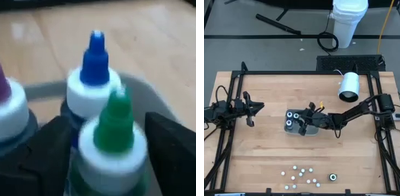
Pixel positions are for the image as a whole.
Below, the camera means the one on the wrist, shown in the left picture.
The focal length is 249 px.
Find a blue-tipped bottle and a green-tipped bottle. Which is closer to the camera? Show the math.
Blue-tipped bottle: pixel (93, 81), depth ≈ 11.6 cm
Green-tipped bottle: pixel (112, 140), depth ≈ 8.6 cm
Comparison: 8.6 < 11.6
Closer to the camera: green-tipped bottle
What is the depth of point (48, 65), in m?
0.30
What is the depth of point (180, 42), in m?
0.36
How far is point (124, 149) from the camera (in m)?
0.09
